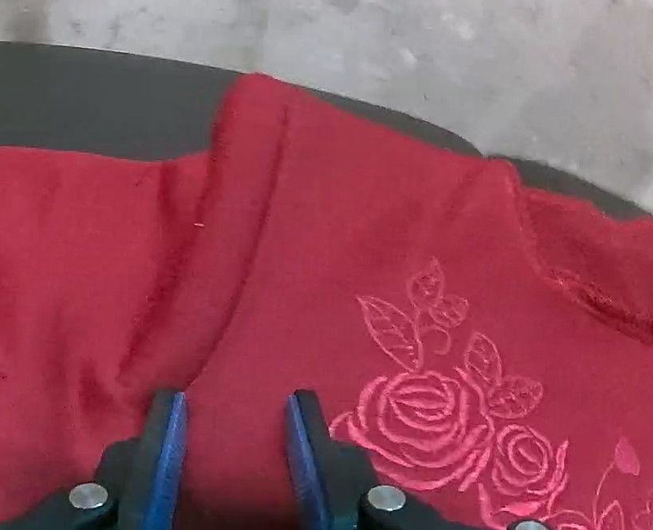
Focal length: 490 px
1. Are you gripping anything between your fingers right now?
No, my fingers are open over the red fabric and don't appear to be gripping anything.
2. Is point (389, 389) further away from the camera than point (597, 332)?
no
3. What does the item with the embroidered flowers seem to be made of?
It seems to be made of soft, fleecy fabric.
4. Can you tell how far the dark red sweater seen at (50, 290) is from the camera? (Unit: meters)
0.14
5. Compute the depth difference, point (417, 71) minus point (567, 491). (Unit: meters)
0.17
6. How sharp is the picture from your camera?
The picture is somewhat soft and lacks fine detail, but the main shapes are clear.
